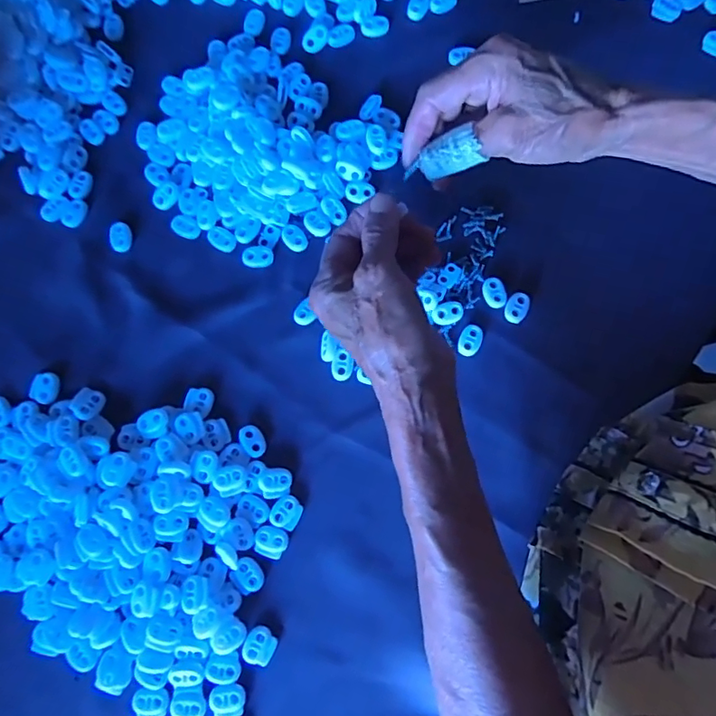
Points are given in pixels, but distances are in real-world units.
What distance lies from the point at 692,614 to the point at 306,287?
28.9cm

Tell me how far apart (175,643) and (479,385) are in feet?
0.842

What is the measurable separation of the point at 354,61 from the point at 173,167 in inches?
6.67

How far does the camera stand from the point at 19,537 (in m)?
0.348

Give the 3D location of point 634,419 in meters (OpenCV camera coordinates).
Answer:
(0.184, 0.041, 0.352)

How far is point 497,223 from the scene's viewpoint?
38.9 centimetres

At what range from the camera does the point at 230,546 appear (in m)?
0.343

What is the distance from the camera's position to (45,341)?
37.6 cm

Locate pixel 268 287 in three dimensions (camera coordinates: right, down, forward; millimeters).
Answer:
(-66, -51, 386)

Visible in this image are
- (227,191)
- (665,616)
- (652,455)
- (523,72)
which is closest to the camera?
(665,616)

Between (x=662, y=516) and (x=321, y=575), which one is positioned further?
(x=321, y=575)

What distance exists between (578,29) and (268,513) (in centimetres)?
44.8

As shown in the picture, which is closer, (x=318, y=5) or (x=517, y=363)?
(x=517, y=363)

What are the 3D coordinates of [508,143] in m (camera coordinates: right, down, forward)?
(0.080, -0.113, 0.279)

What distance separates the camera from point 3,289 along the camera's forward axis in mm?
384

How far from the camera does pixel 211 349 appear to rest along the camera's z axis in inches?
14.75

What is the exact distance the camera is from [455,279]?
38.1cm

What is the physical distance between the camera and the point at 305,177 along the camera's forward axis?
385 mm

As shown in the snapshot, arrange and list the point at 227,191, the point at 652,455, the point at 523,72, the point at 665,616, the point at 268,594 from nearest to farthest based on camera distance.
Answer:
the point at 665,616 < the point at 523,72 < the point at 652,455 < the point at 268,594 < the point at 227,191

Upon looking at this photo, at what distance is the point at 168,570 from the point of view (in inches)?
13.29

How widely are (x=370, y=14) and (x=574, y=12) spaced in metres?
0.167

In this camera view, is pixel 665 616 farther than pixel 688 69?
No

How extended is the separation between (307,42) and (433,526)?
0.376 metres
